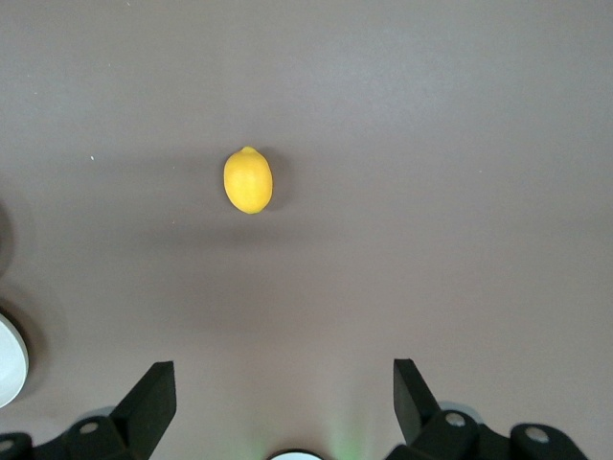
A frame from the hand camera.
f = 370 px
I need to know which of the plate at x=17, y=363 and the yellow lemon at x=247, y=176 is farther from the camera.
The plate
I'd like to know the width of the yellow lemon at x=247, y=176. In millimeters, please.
64mm
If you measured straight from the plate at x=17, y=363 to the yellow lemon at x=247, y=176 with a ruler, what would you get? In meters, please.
0.512m
